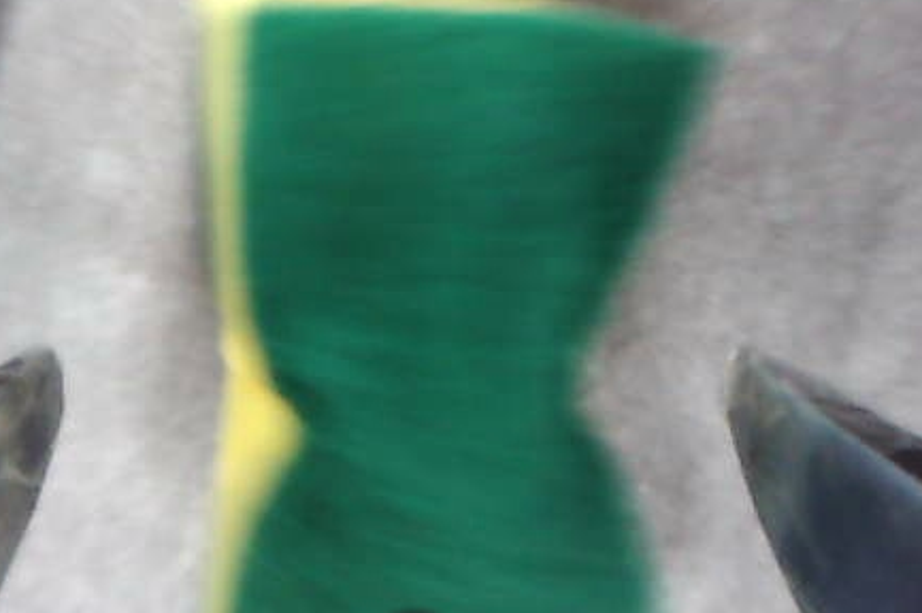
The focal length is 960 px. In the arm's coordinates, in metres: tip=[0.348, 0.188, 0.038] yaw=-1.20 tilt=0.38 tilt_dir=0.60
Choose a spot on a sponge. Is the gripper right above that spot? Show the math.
Sponge: at (426, 360)
Where the gripper would land: (399, 371)
Gap right in the picture ~ 0.004 m
Gap up in the picture ~ 0.002 m
Picture right, in the arm's axes = (cos(yaw), sin(yaw)) = (cos(-1.20), sin(-1.20)) = (0.362, -0.932)
Picture up, in the arm's axes = (-sin(yaw), cos(yaw)) = (0.932, 0.362)
Move = gap right * picture right + gap up * picture up = 0.004 * (0.362, -0.932) + 0.002 * (0.932, 0.362) = (0.003, -0.003) m
New position = tip + move = (0.348, 0.188) + (0.003, -0.003) = (0.351, 0.185) m
Distance to move = sqrt(0.003**2 + (-0.003)**2) = 0.004 m
Lined up (within 0.02 m)? 0.004 < 0.02, so yes
